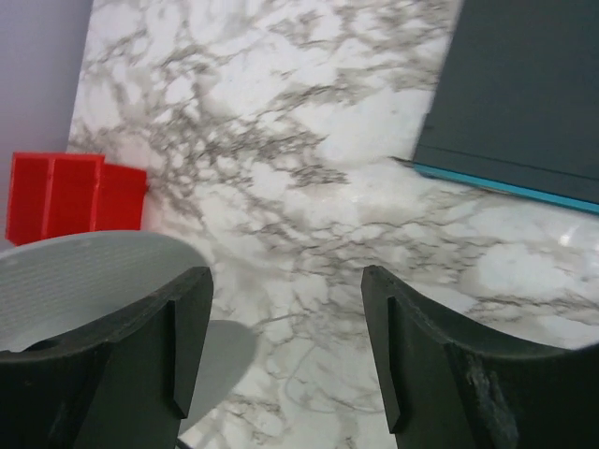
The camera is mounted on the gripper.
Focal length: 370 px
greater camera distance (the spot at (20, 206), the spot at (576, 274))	spot at (20, 206)
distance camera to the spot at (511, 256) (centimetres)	30.3
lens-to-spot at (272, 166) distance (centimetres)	42.7
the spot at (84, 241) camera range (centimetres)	17.9
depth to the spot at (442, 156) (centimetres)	29.2
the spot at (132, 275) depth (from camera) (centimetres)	20.8
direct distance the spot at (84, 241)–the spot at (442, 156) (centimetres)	25.4
